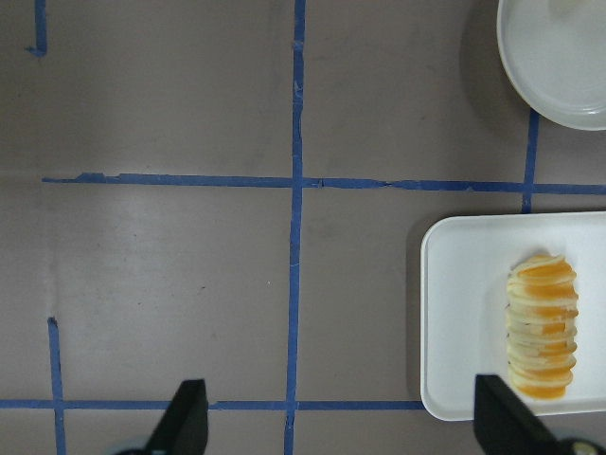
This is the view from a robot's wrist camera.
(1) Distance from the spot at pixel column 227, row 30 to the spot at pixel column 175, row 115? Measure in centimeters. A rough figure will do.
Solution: 9 cm
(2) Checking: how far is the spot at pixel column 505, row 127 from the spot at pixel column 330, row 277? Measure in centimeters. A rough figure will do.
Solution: 23 cm
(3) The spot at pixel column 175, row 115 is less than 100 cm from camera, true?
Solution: yes
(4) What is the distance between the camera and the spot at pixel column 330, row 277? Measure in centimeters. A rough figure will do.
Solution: 46 cm
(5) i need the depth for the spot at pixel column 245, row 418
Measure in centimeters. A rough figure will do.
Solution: 47 cm
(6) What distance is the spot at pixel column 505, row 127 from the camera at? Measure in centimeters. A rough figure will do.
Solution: 44 cm
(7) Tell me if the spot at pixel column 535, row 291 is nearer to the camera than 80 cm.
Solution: yes
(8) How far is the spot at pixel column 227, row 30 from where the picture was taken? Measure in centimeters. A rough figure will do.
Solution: 42 cm
